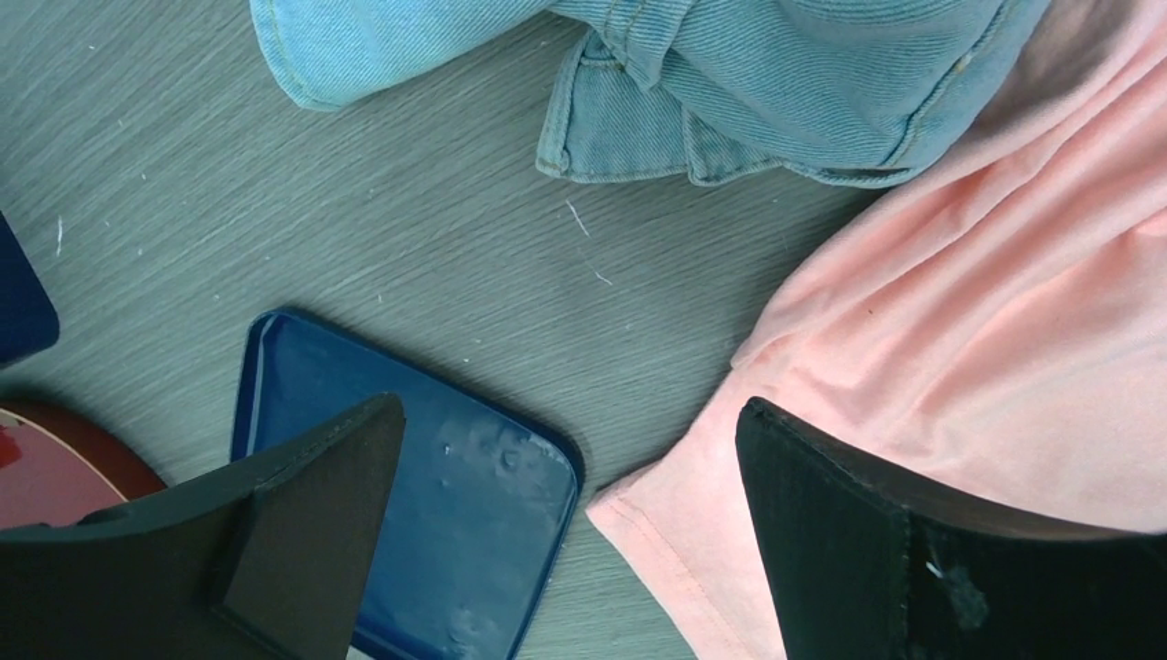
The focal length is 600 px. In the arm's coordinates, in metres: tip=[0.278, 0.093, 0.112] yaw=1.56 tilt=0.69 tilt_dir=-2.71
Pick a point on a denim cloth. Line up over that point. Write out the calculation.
Denim cloth: at (731, 116)
Where the gripper would land: (651, 319)
Error right in the image ≈ 0.031 m
Error up in the image ≈ 0.073 m
Image right, in the arm's axes = (cos(yaw), sin(yaw)) = (cos(1.56), sin(1.56)) = (0.011, 1.000)
Image up, in the arm's axes = (-sin(yaw), cos(yaw)) = (-1.000, 0.011)
Move = error right × image right + error up × image up = 0.031 × (0.011, 1.000) + 0.073 × (-1.000, 0.011) = (-0.073, 0.032) m
New position = tip + move = (0.278, 0.093) + (-0.073, 0.032) = (0.205, 0.125) m
Distance to move = √((-0.073)² + 0.032²) = 0.080 m
Already lined up (within 0.02 m)? 0.080 ≥ 0.02, so no
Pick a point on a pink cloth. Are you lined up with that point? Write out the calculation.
Pink cloth: at (958, 340)
Where the gripper would land: (651, 319)
Error right in the image ≈ 0.108 m
Error up in the image ≈ 0.003 m
Image right, in the arm's axes = (cos(yaw), sin(yaw)) = (cos(1.56), sin(1.56)) = (0.011, 1.000)
Image up, in the arm's axes = (-sin(yaw), cos(yaw)) = (-1.000, 0.011)
Move = error right × image right + error up × image up = 0.108 × (0.011, 1.000) + 0.003 × (-1.000, 0.011) = (-0.002, 0.108) m
New position = tip + move = (0.278, 0.093) + (-0.002, 0.108) = (0.276, 0.201) m
Distance to move = √((-0.002)² + 0.108²) = 0.108 m
Lined up (within 0.02 m)? 0.108 ≥ 0.02, so no
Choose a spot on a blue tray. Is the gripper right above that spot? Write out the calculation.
Blue tray: at (483, 495)
Where the gripper would land: (651, 319)
Error right in the image ≈ -0.081 m
Error up in the image ≈ -0.095 m
Image right, in the arm's axes = (cos(yaw), sin(yaw)) = (cos(1.56), sin(1.56)) = (0.011, 1.000)
Image up, in the arm's axes = (-sin(yaw), cos(yaw)) = (-1.000, 0.011)
Move = error right × image right + error up × image up = -0.081 × (0.011, 1.000) + (-0.095) × (-1.000, 0.011) = (0.094, -0.082) m
New position = tip + move = (0.278, 0.093) + (0.094, -0.082) = (0.372, 0.011) m
Distance to move = √(0.094² + (-0.082)²) = 0.125 m
Lined up (within 0.02 m)? 0.125 ≥ 0.02, so no
